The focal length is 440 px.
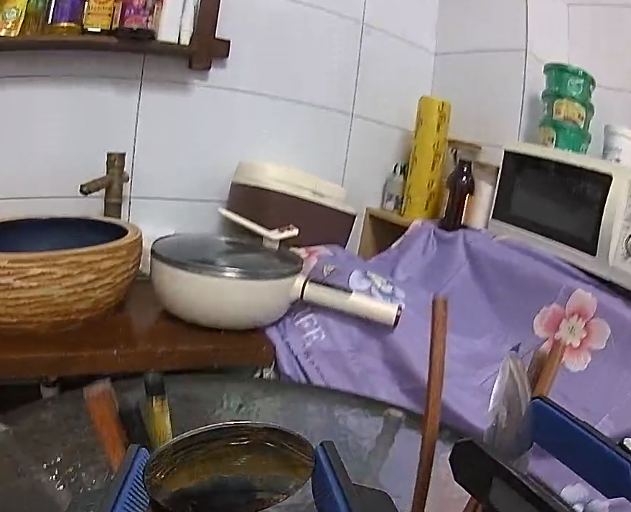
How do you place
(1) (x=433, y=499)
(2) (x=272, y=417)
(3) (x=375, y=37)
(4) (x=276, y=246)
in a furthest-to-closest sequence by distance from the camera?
(3) (x=375, y=37) → (4) (x=276, y=246) → (2) (x=272, y=417) → (1) (x=433, y=499)

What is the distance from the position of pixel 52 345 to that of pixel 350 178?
0.963 meters

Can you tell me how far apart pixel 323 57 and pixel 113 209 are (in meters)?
0.712

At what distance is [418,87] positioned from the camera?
1.356m

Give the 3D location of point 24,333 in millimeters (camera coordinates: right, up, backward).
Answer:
(-465, -111, -589)

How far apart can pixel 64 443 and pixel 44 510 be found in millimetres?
106

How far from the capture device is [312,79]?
3.854ft

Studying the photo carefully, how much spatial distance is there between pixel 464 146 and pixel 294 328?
74.5 cm

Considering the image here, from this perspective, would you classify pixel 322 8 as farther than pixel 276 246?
Yes

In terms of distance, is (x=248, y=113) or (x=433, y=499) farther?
(x=248, y=113)

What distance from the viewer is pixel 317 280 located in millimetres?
817

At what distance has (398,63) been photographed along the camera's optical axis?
129.8 cm

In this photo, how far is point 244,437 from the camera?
0.119m

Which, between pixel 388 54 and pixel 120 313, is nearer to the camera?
pixel 120 313

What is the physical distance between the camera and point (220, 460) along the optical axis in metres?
0.115

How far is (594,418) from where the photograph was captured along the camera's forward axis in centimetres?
61.2

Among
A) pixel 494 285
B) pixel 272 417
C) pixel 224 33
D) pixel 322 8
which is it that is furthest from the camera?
pixel 322 8

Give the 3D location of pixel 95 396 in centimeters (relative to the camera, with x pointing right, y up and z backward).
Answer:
(-7.0, -4.3, -12.2)

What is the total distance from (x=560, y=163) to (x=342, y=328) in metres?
0.649

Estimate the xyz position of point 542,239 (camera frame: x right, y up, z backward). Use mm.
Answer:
(535, 60, -941)

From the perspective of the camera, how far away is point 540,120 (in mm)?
1025

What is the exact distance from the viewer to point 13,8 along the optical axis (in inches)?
26.75

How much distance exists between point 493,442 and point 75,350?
0.627 m
